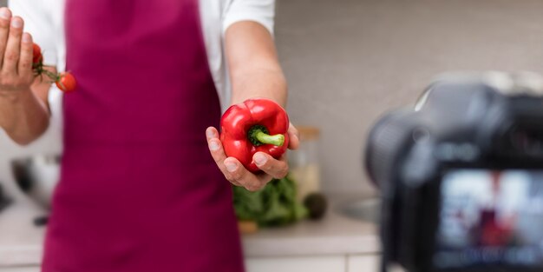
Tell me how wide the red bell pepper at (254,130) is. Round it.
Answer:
around 0.1 m
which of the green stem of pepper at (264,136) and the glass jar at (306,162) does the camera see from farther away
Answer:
the glass jar
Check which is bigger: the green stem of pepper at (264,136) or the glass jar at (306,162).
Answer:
the glass jar
